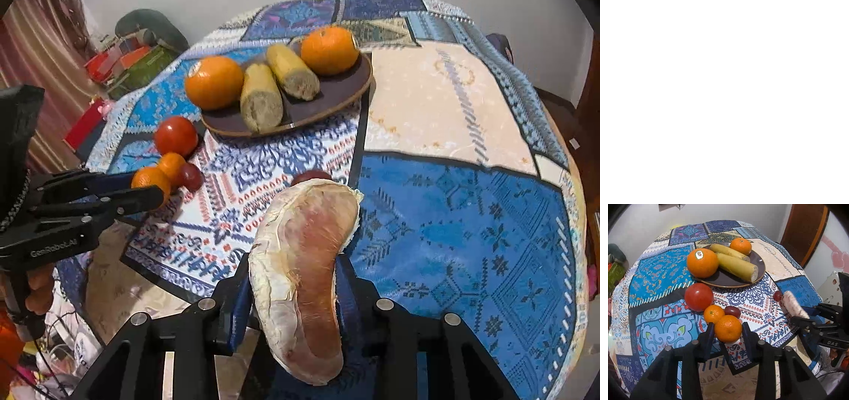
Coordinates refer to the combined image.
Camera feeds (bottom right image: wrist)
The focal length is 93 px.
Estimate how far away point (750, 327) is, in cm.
14.6
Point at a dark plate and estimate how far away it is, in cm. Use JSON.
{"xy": [731, 279], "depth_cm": 19.9}
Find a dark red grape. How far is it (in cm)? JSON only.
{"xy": [732, 311], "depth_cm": 14.7}
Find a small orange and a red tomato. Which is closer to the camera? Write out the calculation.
Small orange: pixel (728, 328), depth ≈ 10.6 cm
Red tomato: pixel (698, 296), depth ≈ 13.5 cm
Compare the depths: 10.6 < 13.5
Closer: small orange
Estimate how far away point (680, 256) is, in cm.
24.4
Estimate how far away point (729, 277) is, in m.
0.204
